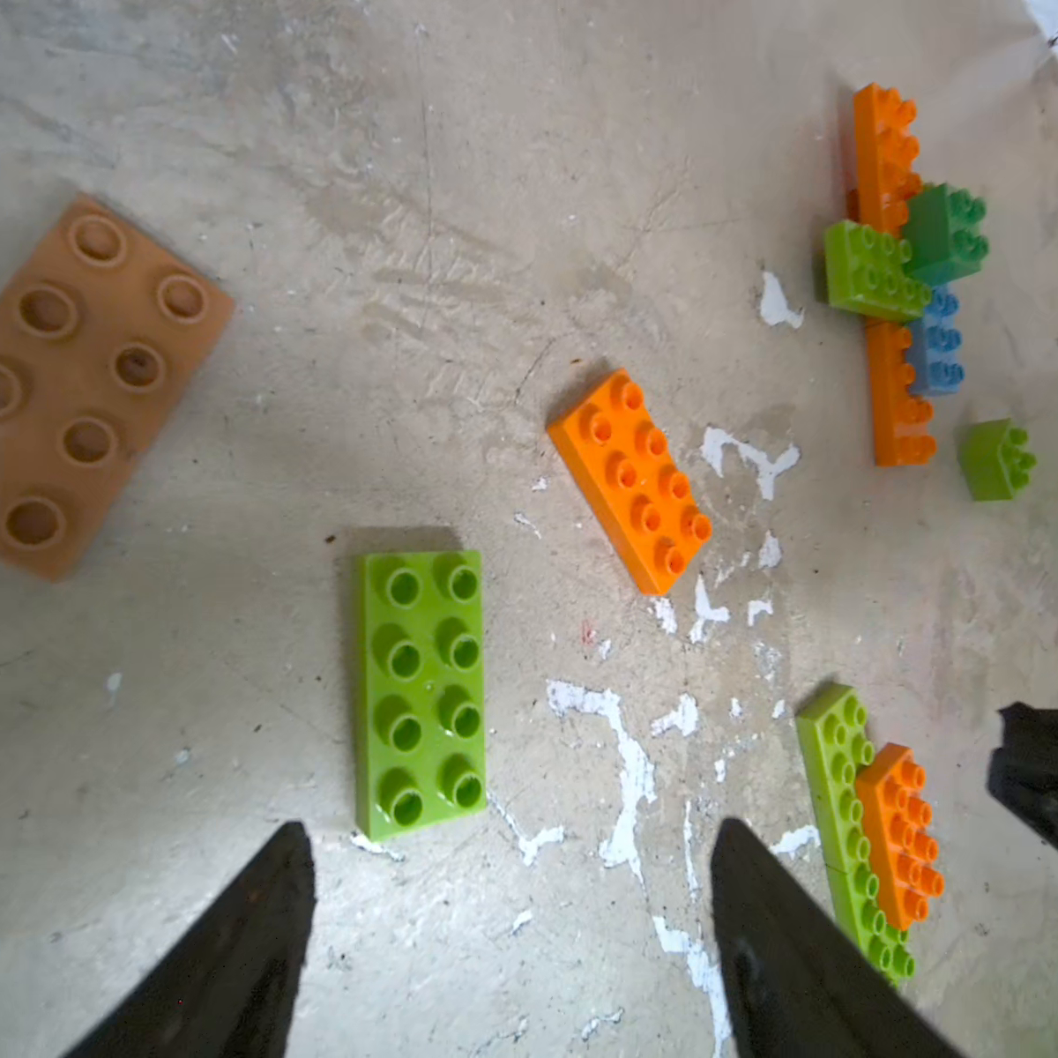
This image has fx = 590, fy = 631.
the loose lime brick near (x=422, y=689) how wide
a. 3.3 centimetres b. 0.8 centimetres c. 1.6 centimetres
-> a.
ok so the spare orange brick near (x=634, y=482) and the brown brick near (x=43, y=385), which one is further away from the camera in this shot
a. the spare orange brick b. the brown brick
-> a.
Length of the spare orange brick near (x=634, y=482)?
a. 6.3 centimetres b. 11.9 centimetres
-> a.
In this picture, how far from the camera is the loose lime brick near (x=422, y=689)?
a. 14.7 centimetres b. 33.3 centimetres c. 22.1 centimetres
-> a.
